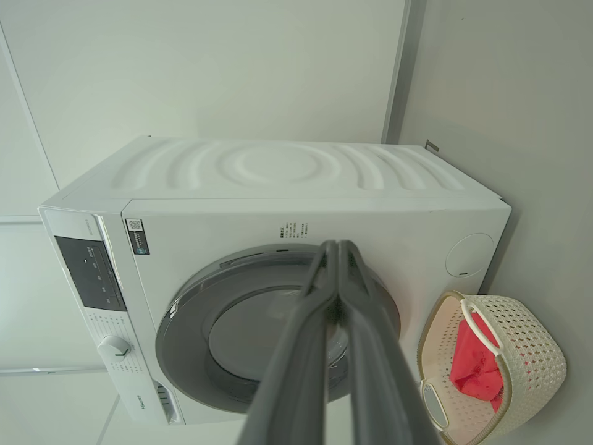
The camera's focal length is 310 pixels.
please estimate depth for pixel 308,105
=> ~0.868 m
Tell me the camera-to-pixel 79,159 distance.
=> ~0.886 m
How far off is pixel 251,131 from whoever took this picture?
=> ~0.897 m
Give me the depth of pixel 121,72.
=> ~0.799 m
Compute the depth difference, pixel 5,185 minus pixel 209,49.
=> ~0.129 m
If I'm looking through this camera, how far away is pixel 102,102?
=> ~0.830 m
